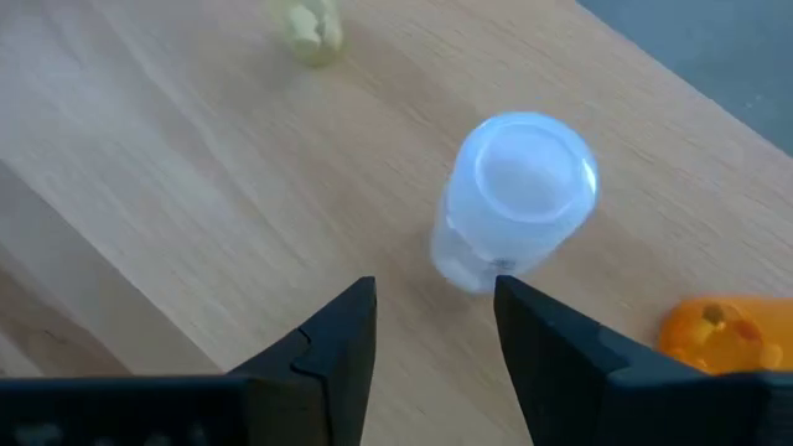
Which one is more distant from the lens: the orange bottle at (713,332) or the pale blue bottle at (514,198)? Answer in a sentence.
Of the orange bottle at (713,332) and the pale blue bottle at (514,198), the one farther from the camera is the orange bottle.

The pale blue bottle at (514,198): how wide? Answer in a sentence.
The width of the pale blue bottle at (514,198) is 0.033 m.

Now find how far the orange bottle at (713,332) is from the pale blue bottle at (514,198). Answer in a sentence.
The segment joining the pale blue bottle at (514,198) and the orange bottle at (713,332) has a length of 0.096 m.

